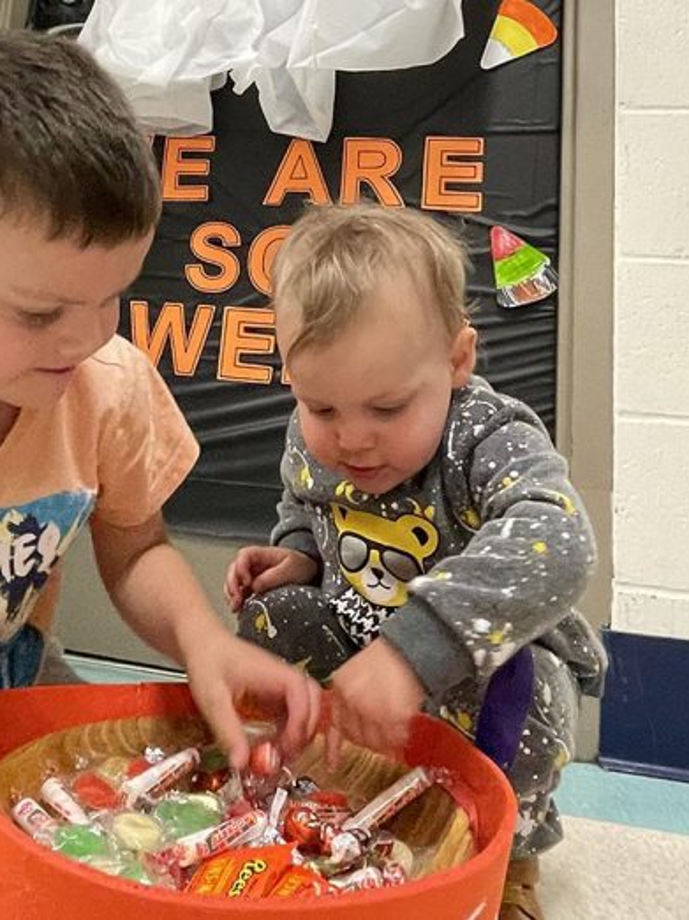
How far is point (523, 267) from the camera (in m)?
1.225
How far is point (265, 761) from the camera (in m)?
0.540
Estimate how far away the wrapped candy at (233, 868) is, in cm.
45.3
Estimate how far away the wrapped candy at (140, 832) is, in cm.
52.0
